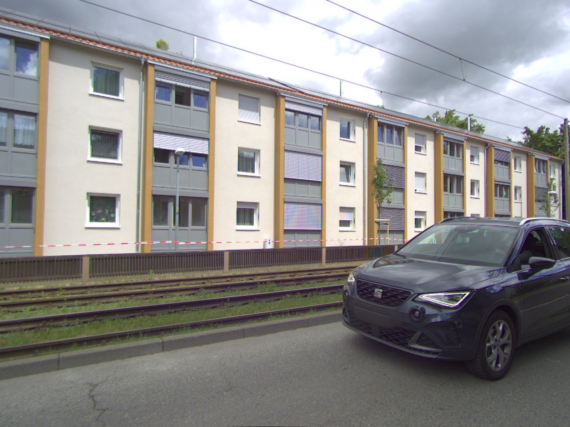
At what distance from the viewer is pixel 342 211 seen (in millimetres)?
21578

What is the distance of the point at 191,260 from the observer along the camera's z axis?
10.6 m

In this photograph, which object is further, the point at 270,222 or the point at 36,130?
the point at 270,222

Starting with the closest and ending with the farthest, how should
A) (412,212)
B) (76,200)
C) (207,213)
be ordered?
(76,200) < (207,213) < (412,212)

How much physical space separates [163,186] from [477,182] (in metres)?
25.4

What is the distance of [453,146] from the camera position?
2699 centimetres

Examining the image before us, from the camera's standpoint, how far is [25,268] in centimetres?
835

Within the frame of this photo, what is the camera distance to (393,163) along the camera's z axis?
23222 mm

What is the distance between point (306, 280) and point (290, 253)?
3102 mm

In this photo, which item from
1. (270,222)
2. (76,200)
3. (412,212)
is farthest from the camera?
(412,212)

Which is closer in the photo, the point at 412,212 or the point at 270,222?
the point at 270,222

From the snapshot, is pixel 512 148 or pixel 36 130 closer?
pixel 36 130

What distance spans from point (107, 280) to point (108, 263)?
50 cm

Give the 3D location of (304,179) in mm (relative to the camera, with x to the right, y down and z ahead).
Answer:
(1078, -1811, 19439)

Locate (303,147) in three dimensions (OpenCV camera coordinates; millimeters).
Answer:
(992, -3450, 19173)

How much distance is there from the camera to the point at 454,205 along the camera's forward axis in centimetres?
2648

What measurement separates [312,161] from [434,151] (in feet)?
37.5

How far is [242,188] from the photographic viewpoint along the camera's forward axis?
58.2 feet

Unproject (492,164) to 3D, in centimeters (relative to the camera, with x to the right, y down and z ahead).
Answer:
(1728, -388, 2993)

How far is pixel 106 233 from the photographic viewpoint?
14335 mm

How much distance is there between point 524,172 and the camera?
109ft

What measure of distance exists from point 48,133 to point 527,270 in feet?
50.9

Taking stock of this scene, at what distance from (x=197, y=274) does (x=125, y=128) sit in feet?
27.6
